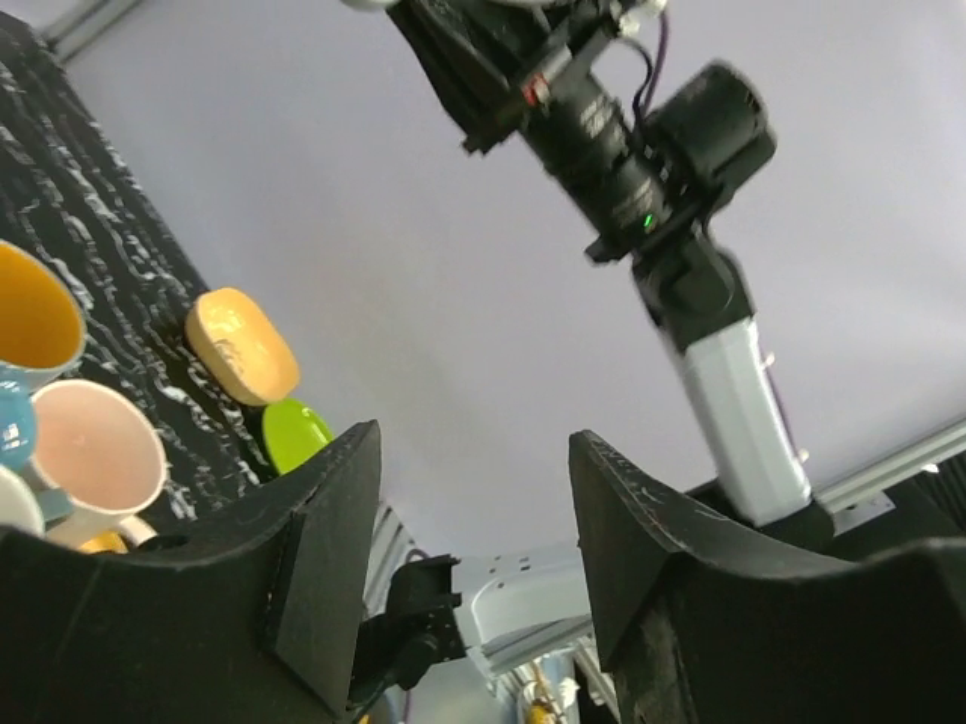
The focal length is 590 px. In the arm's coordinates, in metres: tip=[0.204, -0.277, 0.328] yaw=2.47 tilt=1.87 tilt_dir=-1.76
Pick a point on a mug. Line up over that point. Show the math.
Mug: pixel (41, 320)
Going straight down, the gripper lands: left of the image
Gap right in the image: about -0.129 m (as if seen from straight overhead; perspective puts the point's pixel right of the landing spot)
Gap up in the image: about 0.188 m
Image right, in the arm's axes = (cos(yaw), sin(yaw)) = (cos(2.47), sin(2.47)) = (-0.783, 0.622)
Image up, in the arm's axes = (-sin(yaw), cos(yaw)) = (-0.622, -0.783)
Move = gap right * image right + gap up * image up = -0.129 * (-0.783, 0.622) + 0.188 * (-0.622, -0.783) = (-0.016, -0.227) m
Goal = tip + move = (0.204, -0.277) + (-0.016, -0.227) = (0.188, -0.504) m
Distance to move = sqrt((-0.016)^2 + (-0.227)^2) = 0.228 m
Lined up before the move (within 0.02 m)? 0.228 >= 0.02, so no
